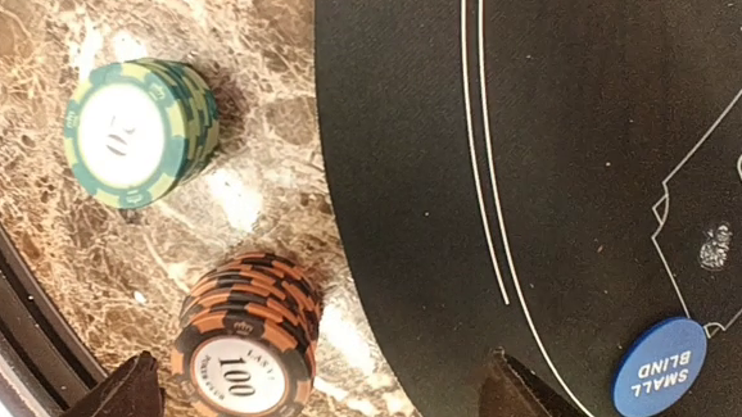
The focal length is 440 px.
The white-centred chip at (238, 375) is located 0.03 metres from the end effector's fingertips.
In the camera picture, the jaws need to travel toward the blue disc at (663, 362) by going down.
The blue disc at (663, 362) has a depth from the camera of 0.13 metres.
